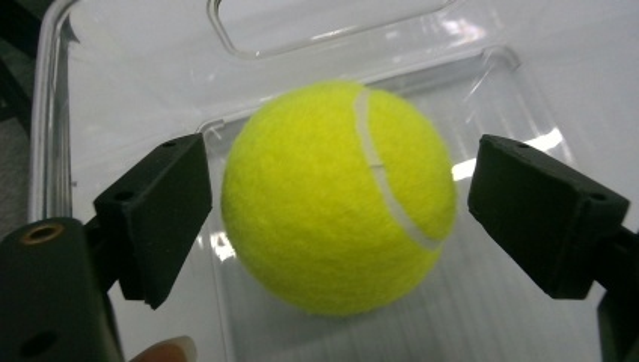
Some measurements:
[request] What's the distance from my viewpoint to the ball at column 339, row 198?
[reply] 3.2 inches
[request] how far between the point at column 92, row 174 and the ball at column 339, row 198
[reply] 5.2 inches
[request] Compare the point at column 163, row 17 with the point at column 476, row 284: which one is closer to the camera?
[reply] the point at column 476, row 284
